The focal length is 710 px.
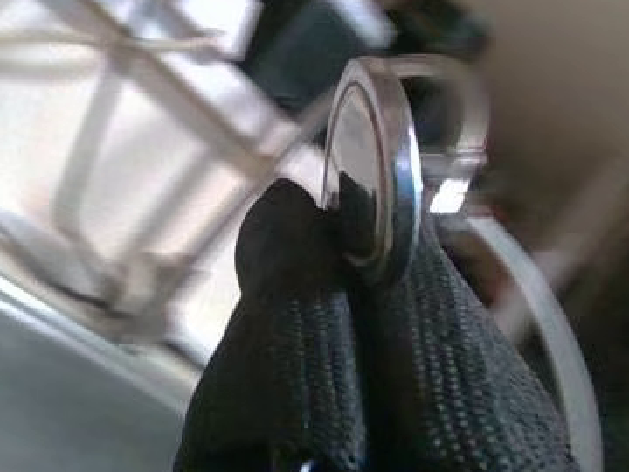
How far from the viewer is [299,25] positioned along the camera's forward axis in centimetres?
68.0

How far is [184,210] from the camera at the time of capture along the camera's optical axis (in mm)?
622

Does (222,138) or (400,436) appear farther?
(222,138)

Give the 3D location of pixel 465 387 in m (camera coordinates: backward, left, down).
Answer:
(-0.063, -0.013, 0.013)

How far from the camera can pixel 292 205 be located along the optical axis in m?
0.087

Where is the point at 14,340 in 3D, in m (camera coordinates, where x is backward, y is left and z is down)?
(-0.478, 0.205, 0.071)

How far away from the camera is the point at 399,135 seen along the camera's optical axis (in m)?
0.073

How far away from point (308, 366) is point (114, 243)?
56.6 cm

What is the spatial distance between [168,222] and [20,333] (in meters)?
0.176

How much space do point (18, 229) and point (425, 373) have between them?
537mm

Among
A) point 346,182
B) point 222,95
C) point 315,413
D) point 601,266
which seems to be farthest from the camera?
point 601,266

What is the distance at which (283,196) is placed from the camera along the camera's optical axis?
0.298 ft

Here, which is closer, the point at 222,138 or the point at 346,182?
the point at 346,182

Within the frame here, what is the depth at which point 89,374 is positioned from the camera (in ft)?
1.702

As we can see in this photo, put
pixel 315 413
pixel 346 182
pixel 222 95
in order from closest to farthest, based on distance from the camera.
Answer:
pixel 315 413
pixel 346 182
pixel 222 95

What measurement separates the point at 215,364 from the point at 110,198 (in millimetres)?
545

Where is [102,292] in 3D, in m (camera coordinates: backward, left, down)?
(-0.582, 0.176, 0.047)

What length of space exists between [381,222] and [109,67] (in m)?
0.522

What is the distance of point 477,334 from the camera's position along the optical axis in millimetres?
68

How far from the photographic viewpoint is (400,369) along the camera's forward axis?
65mm

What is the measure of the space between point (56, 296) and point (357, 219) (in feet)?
1.688

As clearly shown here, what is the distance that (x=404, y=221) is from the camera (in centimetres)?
7.1

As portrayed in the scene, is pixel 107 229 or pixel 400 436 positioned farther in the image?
pixel 107 229
